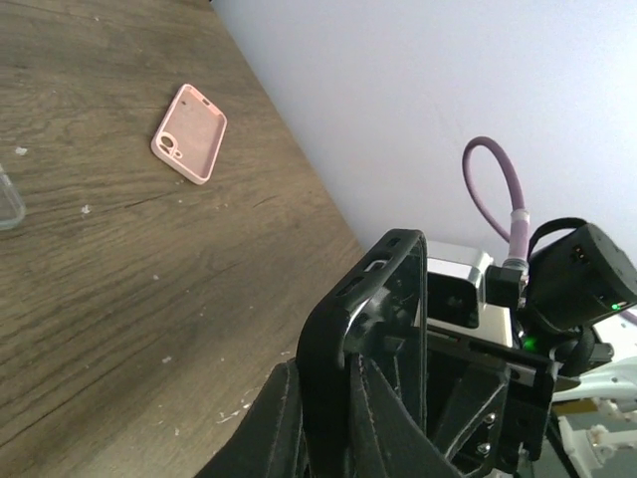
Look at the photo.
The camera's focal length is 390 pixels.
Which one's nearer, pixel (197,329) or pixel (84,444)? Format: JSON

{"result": "pixel (84,444)"}

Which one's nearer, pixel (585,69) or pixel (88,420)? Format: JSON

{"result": "pixel (88,420)"}

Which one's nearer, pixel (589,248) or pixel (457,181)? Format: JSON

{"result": "pixel (589,248)"}

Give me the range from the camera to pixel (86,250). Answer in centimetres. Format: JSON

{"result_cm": 32.9}

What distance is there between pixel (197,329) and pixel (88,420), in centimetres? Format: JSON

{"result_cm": 12.3}

